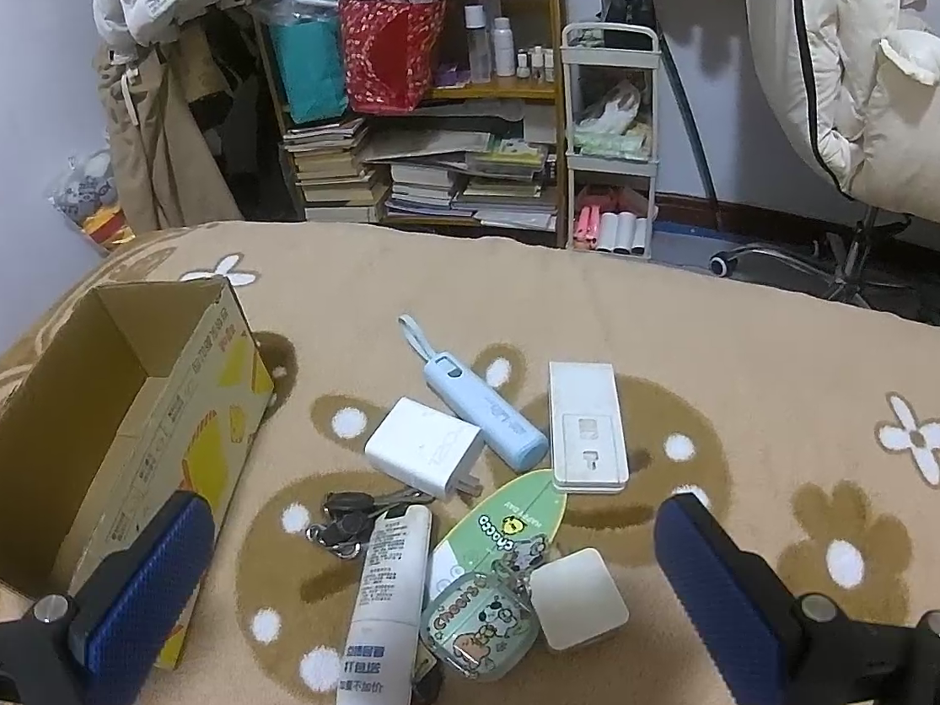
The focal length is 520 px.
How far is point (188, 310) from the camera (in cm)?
36.1
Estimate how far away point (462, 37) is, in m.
1.014
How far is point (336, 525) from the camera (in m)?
0.308
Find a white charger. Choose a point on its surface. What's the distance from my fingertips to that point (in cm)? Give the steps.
Where the fingertips would meet: at (437, 489), depth: about 12.9 cm
White charger: at (419, 446), depth: about 33.2 cm
Ahead = object depth - fingertip depth = 33.2 - 12.9 = 20.3 cm
Right of the fingertips: about -1.0 cm
Down from the fingertips: about 2.8 cm
Total distance = sqrt(ahead^2 + right^2 + down^2) = sqrt(20.3^2 + (-1.0)^2 + 2.8^2) = 20.5 cm
